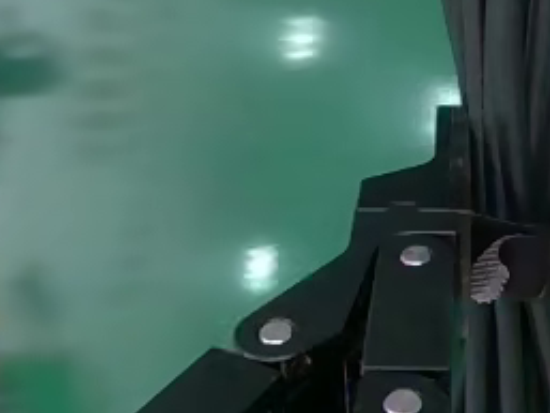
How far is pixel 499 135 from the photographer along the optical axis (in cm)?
15.0

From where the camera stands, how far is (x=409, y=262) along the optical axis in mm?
121

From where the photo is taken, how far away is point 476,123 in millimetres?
153

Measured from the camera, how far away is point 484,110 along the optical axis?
0.151 metres

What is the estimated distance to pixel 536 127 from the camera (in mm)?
148

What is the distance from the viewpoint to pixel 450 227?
13.2 cm

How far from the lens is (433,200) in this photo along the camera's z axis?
0.140 meters

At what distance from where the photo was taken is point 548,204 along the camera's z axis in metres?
0.151

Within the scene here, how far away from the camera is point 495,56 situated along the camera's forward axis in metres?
0.145
